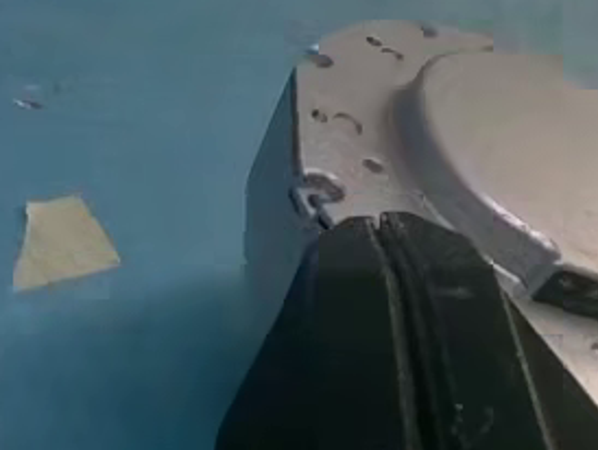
How far does the camera sit from the point at (596, 230)? Use a full sentence.
Measured from the camera, the point at (596, 230) is 12.3 cm away.
How far does the camera sit from the point at (276, 394)? Use a full sentence.
The point at (276, 394) has a depth from the camera of 7.0 cm.
Looking at this photo, what's the depth of the point at (496, 383)? Use a full sentence.
The point at (496, 383) has a depth from the camera of 6.8 cm.
Is the point at (234, 407) less than 11 cm out from the lens? (yes/no)
yes
Quick one: depth of the point at (509, 241)? Use a full sentence.
From the look of it, the point at (509, 241) is 12.0 cm from the camera.
Guess how far the point at (551, 145) is from the lens. Use a full sentence.
In camera coordinates, the point at (551, 145) has a depth of 13.6 cm.
What's the depth of the point at (116, 162) in this frame? Use a full sentence.
The camera's distance to the point at (116, 162) comes out to 23.0 cm.
In the actual world, the point at (509, 241) is how far from the point at (551, 145)? Use a full sentence.
The estimated distance from the point at (551, 145) to the point at (509, 241) is 2.5 cm.
